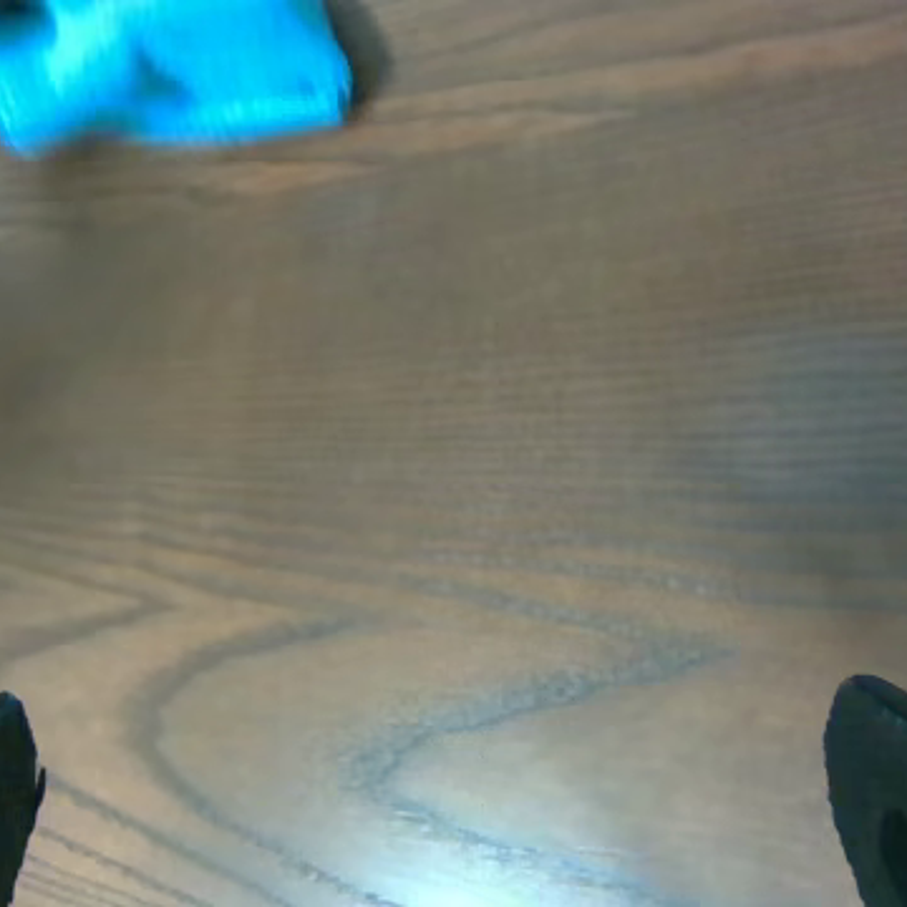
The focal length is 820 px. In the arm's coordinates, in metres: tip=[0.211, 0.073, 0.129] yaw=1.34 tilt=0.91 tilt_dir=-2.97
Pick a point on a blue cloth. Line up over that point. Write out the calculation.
Blue cloth: pixel (152, 71)
Spot straight below the gripper: (654, 771)
Gap right in the picture ≈ -0.154 m
Gap up in the picture ≈ 0.253 m
Picture right, in the arm's axes = (cos(yaw), sin(yaw)) = (cos(1.34), sin(1.34)) = (0.229, 0.973)
Picture up, in the arm's axes = (-sin(yaw), cos(yaw)) = (-0.973, 0.229)
Move = gap right × picture right + gap up × picture up = -0.154 × (0.229, 0.973) + 0.253 × (-0.973, 0.229) = (-0.281, -0.092) m
Target = tip + move = (0.211, 0.073) + (-0.281, -0.092) = (-0.070, -0.019) m
Distance to move = √((-0.281)² + (-0.092)²) = 0.296 m
Lined up before the move (within 0.02 m)? 0.296 ≥ 0.02, so no
